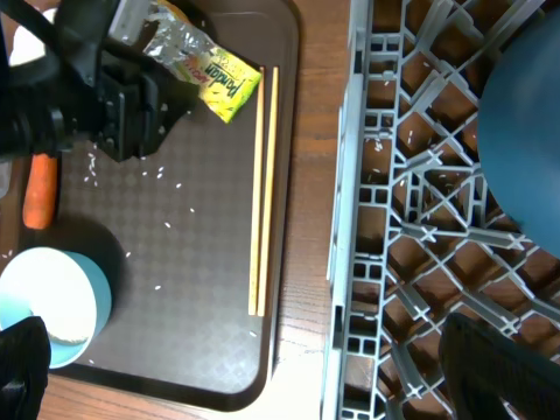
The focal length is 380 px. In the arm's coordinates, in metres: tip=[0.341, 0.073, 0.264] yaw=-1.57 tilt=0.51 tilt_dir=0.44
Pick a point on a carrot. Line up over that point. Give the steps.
Carrot: pixel (39, 204)
Spot straight below the gripper: (314, 253)
Error right in the picture: about -0.289 m
Error up in the picture: about 0.044 m
Picture right, in the arm's axes = (cos(yaw), sin(yaw)) = (cos(-1.57), sin(-1.57)) = (0.001, -1.000)
Picture up, in the arm's axes = (-sin(yaw), cos(yaw)) = (1.000, 0.001)
Move = error right * picture right + error up * picture up = -0.289 * (0.001, -1.000) + 0.044 * (1.000, 0.001) = (0.044, 0.289) m
Target = tip + move = (0.341, 0.073) + (0.044, 0.289) = (0.385, 0.362) m
Distance to move = sqrt(0.044^2 + 0.289^2) = 0.292 m
Lined up to begin with (within 0.02 m)? 0.292 >= 0.02, so no
